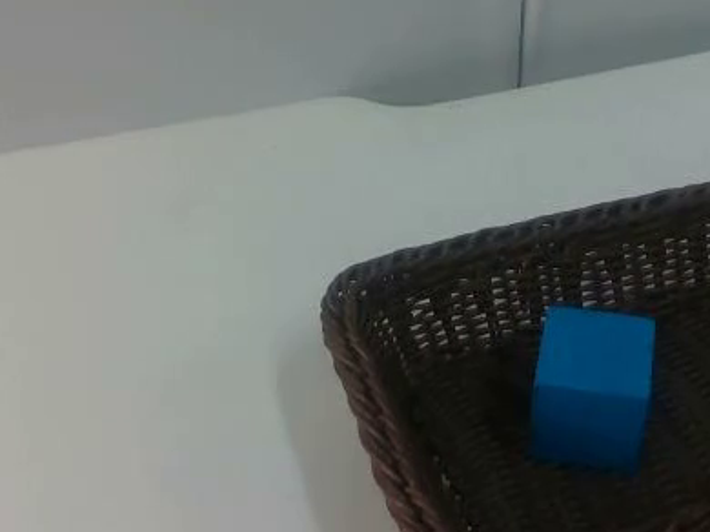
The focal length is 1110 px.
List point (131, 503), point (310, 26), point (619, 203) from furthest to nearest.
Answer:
point (310, 26) > point (619, 203) > point (131, 503)

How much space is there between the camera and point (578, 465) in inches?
19.53

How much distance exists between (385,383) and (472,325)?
0.276 ft

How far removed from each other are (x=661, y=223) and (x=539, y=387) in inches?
5.23

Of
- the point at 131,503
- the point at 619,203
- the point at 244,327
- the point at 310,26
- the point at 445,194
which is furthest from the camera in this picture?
the point at 310,26

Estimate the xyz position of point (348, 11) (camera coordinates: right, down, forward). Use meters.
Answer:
(-0.003, -0.160, 0.717)

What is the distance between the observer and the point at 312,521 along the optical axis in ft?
1.645

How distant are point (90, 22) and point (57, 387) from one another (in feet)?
0.749

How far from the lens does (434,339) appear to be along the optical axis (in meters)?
0.543

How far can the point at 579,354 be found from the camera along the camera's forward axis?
1.566ft

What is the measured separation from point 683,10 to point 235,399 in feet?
1.460

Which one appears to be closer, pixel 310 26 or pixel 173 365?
pixel 173 365

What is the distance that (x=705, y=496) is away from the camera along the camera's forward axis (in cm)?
48.2

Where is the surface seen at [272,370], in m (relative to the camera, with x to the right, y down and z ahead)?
(-0.042, 0.054, 0.573)

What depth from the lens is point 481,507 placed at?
48.4cm

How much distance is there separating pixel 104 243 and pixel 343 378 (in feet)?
0.762

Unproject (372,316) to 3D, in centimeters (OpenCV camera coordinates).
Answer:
(0.8, 2.3, 51.9)

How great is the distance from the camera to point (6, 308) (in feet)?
2.025

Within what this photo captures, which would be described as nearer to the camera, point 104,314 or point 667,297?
point 667,297

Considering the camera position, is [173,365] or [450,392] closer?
[450,392]

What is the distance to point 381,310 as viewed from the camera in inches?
20.70

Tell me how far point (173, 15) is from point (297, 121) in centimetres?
10.2

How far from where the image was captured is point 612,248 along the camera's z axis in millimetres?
549
